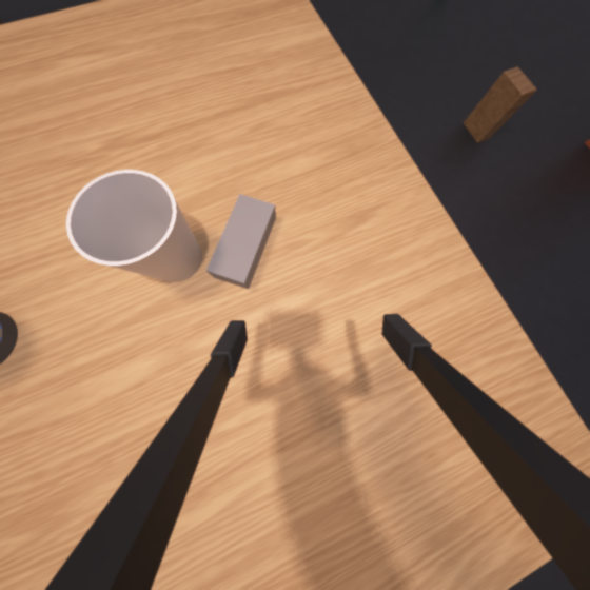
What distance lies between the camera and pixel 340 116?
0.34 meters

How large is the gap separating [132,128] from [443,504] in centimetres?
61.3

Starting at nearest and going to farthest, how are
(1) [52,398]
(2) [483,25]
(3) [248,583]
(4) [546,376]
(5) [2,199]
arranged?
(3) [248,583] < (1) [52,398] < (4) [546,376] < (5) [2,199] < (2) [483,25]

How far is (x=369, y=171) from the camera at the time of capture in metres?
0.33

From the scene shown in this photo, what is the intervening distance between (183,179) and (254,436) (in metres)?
0.34

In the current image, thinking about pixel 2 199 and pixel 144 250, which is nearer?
pixel 144 250

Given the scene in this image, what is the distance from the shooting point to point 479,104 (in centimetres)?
110.0

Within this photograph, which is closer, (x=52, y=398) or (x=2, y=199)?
(x=52, y=398)

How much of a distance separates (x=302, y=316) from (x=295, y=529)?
217mm

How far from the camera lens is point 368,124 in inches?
13.50

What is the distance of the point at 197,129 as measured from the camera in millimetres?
332

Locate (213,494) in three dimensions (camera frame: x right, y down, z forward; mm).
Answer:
(-84, 206, 234)

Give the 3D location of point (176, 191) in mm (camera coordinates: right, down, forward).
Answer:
(-162, -141, 309)

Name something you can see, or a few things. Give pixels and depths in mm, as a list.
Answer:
- cup [134, 227]: 249 mm
- block [242, 241]: 264 mm

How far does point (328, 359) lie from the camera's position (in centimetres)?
26.7

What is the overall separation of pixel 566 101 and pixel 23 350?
2367 mm

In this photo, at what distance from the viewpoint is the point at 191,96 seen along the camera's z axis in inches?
13.56

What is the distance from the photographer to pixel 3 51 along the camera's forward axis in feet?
1.16
